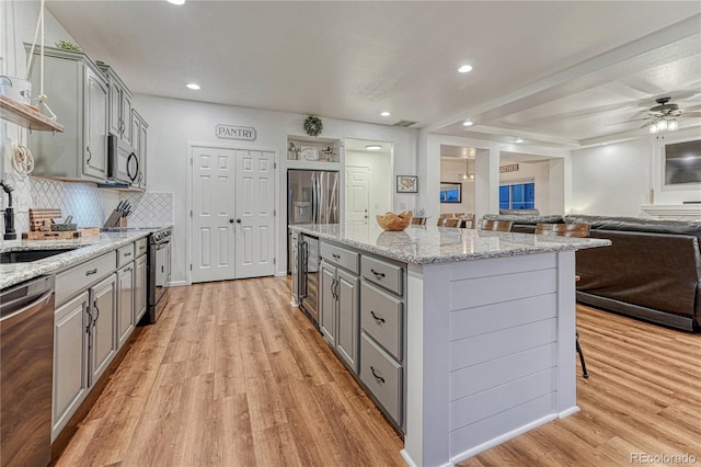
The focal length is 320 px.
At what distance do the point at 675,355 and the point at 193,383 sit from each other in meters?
3.37

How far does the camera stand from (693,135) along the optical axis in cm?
636

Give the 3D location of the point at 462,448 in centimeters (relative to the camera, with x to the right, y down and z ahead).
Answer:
(49, 95, 142)

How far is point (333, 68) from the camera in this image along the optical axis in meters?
3.77

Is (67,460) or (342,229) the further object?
(342,229)

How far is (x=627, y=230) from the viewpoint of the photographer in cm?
311

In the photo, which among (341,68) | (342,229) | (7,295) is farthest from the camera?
(341,68)

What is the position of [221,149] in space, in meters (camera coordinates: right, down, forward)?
(-1.97, -1.28, 4.95)

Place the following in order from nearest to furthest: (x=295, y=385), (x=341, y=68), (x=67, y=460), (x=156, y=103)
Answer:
(x=67, y=460), (x=295, y=385), (x=341, y=68), (x=156, y=103)

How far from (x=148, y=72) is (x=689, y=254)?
5.73 m

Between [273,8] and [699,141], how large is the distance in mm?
8270

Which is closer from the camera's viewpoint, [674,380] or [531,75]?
[674,380]

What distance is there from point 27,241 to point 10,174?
0.51 meters

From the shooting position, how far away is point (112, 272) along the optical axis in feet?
6.78

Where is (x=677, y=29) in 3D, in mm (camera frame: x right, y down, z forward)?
(2955, -1847, 2924)

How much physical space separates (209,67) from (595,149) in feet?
28.1

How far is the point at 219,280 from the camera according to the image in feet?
16.4

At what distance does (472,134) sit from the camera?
645 cm

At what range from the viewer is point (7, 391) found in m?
1.00

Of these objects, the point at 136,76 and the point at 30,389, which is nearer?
the point at 30,389

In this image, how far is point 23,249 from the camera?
5.79 feet

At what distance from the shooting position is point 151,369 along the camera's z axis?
2199 millimetres

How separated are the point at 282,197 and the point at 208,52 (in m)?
2.41
